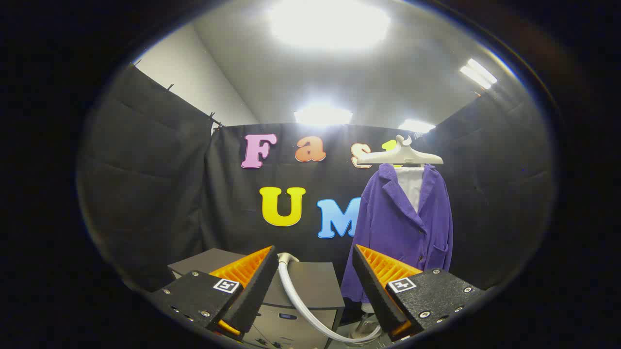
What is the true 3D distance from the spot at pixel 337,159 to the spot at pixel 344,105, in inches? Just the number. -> 90.2
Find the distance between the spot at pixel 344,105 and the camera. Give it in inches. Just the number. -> 110.8
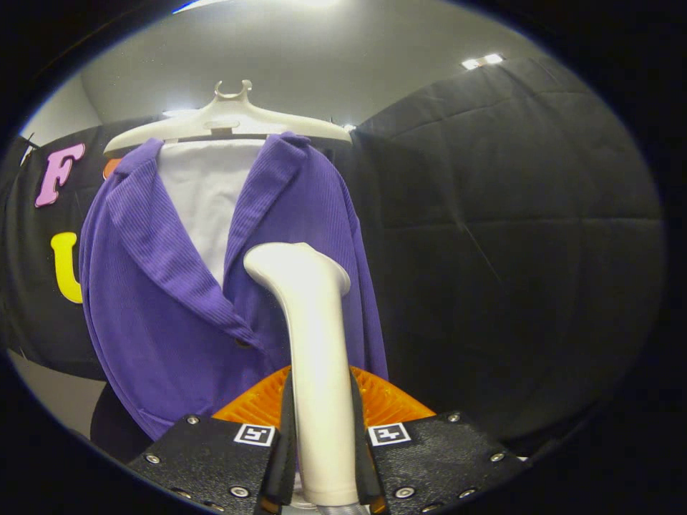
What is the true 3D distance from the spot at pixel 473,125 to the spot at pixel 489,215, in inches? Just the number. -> 12.7
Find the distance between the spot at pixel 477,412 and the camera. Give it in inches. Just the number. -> 18.6
